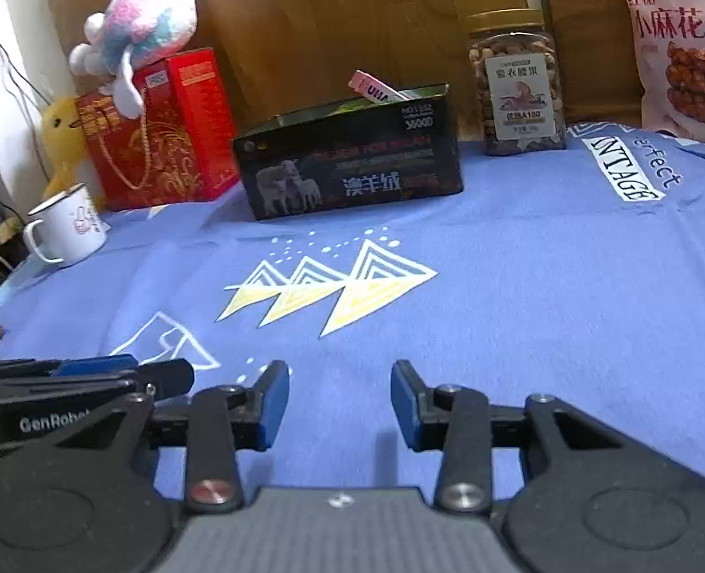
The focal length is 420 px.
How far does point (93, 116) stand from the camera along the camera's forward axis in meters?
0.48

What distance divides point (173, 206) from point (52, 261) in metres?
0.17

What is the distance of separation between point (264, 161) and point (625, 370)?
32.6 cm

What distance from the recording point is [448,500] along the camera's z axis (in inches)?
2.25

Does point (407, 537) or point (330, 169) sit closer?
point (407, 537)

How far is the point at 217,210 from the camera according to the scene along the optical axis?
17.26 inches

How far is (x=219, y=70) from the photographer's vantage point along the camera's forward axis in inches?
20.97

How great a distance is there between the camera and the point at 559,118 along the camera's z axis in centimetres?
37.4

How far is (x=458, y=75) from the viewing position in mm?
465

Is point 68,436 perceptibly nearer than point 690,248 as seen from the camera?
Yes

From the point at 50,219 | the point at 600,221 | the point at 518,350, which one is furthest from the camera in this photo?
the point at 50,219

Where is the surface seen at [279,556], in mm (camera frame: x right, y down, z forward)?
(-9, 34, 45)

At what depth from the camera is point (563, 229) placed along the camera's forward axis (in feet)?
0.81

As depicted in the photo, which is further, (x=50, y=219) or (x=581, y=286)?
(x=50, y=219)

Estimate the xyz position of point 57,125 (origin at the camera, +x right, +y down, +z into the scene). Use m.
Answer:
(-0.449, -0.242, 0.495)

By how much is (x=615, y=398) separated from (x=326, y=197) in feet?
0.95

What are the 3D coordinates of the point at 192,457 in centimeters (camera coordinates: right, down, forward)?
(-2.7, 3.0, 6.5)

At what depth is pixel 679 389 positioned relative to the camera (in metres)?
0.13

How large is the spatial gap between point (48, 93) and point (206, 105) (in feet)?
1.50

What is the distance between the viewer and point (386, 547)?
47mm

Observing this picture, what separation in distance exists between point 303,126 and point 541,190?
20.3 centimetres

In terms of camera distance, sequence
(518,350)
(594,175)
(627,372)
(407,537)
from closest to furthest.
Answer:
1. (407,537)
2. (627,372)
3. (518,350)
4. (594,175)

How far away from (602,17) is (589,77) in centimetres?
7.9
